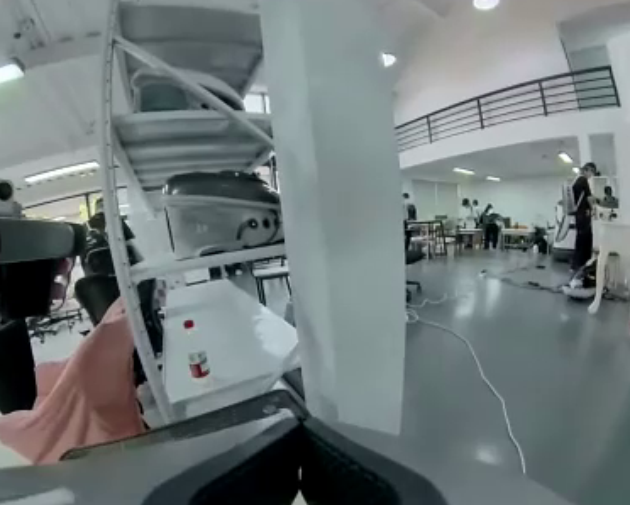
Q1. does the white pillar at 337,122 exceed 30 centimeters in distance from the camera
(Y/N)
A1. Y

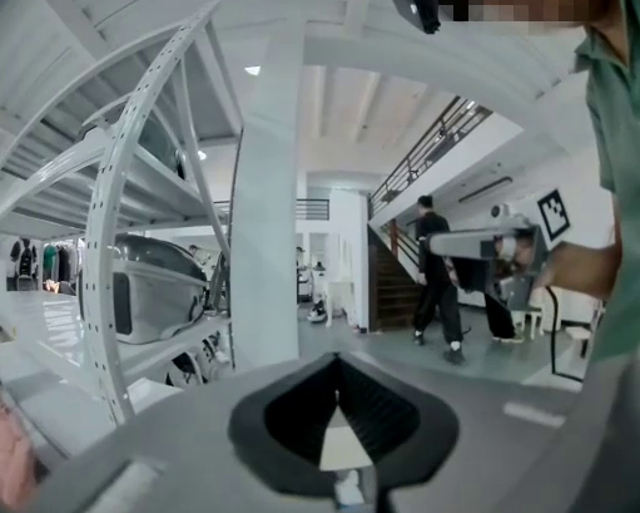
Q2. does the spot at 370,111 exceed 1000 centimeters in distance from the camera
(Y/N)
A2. N

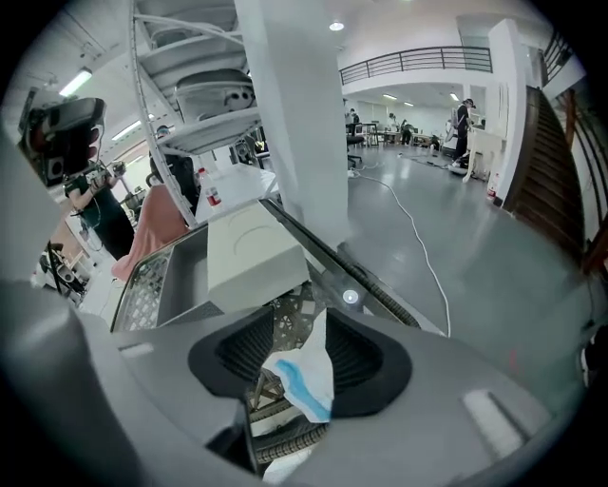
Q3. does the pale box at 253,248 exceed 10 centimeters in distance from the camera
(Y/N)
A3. Y

